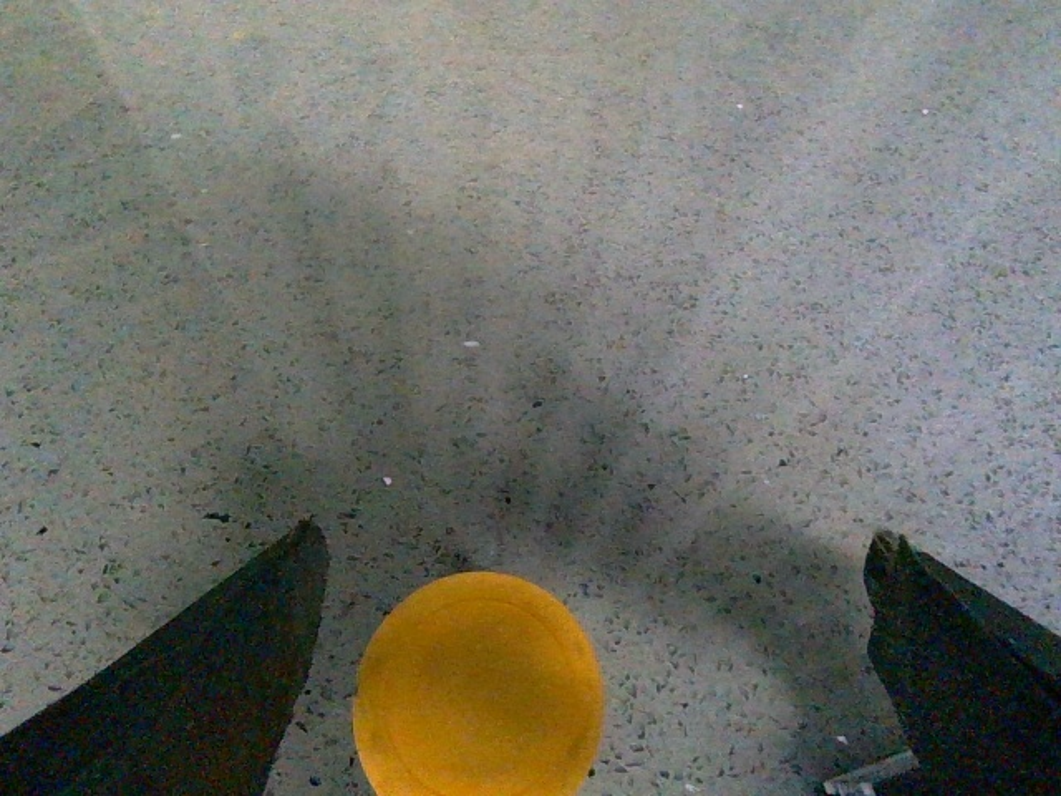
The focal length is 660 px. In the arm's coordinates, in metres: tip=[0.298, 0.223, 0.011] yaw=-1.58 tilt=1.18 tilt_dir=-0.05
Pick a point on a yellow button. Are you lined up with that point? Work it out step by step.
Yellow button: at (478, 684)
Going straight down, the gripper lands at: (527, 682)
Offset right in the picture ≈ -0.016 m
Offset up in the picture ≈ -0.019 m
Picture right, in the arm's axes = (cos(yaw), sin(yaw)) = (cos(-1.58), sin(-1.58)) = (-0.009, -1.000)
Picture up, in the arm's axes = (-sin(yaw), cos(yaw)) = (1.000, -0.009)
Move = offset right × picture right + offset up × picture up = -0.016 × (-0.009, -1.000) + (-0.019) × (1.000, -0.009) = (-0.019, 0.016) m
Target = tip + move = (0.298, 0.223) + (-0.019, 0.016) = (0.279, 0.239) m
Distance to move = √((-0.019)² + 0.016²) = 0.025 m
Lined up (within 0.02 m)? 0.025 ≥ 0.02, so no
